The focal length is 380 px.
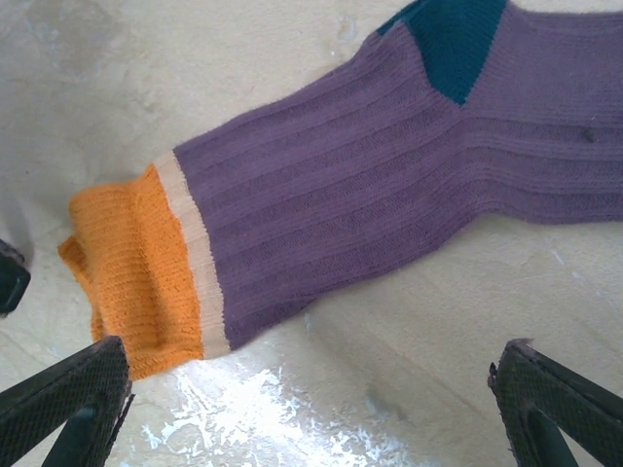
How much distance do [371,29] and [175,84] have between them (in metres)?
0.099

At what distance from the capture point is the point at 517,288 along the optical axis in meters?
0.142

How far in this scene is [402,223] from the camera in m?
0.155

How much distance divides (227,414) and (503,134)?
0.524 feet

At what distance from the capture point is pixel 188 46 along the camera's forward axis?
19.5cm

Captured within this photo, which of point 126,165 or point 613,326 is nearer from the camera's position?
point 613,326

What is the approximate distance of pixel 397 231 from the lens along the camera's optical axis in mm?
155

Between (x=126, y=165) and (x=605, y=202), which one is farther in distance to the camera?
(x=126, y=165)

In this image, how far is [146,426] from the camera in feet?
0.536

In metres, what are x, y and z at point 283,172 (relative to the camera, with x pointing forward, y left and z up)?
(0.171, 0.011, 0.026)

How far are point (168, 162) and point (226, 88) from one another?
0.046 metres

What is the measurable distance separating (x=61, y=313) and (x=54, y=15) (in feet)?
0.560

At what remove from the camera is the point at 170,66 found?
0.640ft

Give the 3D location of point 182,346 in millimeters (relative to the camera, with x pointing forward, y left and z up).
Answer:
(159, 53, -48)

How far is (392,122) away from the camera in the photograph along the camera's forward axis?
0.164 m

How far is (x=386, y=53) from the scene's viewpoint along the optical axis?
0.167m

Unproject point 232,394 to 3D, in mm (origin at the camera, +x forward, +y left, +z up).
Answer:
(158, 32, -68)

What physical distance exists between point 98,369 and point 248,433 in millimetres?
91

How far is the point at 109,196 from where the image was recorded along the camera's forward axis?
17.0cm

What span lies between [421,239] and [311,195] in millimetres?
50

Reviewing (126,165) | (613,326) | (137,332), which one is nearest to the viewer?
(613,326)

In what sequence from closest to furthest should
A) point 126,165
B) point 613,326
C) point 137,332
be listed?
point 613,326 → point 137,332 → point 126,165

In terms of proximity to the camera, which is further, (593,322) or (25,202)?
(25,202)
